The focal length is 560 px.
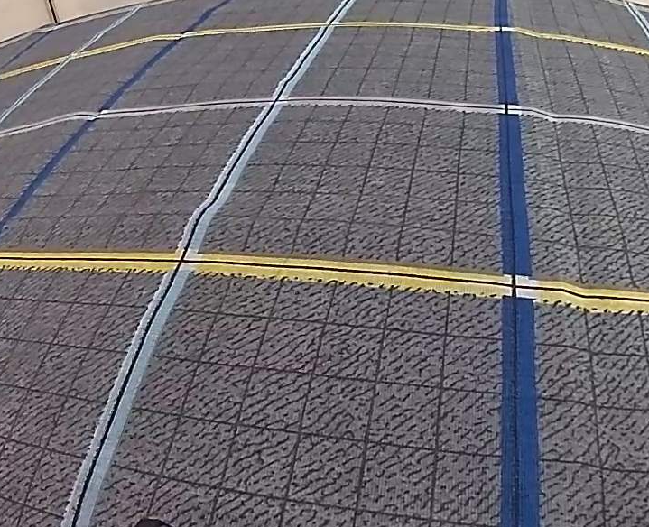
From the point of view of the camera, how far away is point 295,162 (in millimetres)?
213

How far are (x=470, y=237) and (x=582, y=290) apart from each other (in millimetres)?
39

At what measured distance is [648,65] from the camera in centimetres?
26.7

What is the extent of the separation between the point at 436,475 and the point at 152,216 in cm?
14.0

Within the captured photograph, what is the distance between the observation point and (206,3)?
41.8 cm

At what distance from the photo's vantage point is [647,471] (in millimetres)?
105

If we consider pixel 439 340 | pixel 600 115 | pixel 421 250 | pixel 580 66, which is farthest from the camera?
pixel 580 66

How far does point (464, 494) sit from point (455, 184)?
113mm

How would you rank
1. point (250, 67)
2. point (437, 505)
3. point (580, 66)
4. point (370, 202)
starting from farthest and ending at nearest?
point (250, 67), point (580, 66), point (370, 202), point (437, 505)

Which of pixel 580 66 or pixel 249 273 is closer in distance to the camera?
pixel 249 273

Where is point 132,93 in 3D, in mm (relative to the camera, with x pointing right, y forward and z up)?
(-111, 295, 99)

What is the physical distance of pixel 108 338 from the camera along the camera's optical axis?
0.525 ft

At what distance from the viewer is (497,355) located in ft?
0.45

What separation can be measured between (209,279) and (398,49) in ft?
0.61

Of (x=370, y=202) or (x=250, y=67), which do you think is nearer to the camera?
(x=370, y=202)

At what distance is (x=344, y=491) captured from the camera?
115 millimetres

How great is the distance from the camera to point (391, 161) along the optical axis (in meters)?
0.21

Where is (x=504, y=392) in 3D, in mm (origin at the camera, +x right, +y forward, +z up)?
(43, 127, -31)

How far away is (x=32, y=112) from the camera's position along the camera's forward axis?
314 millimetres

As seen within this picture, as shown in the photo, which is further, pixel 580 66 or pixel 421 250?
pixel 580 66

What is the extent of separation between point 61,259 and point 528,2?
0.34m

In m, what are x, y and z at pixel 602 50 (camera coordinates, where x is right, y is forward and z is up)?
(0.155, 0.282, 0.133)

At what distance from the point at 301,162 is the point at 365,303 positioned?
0.258ft
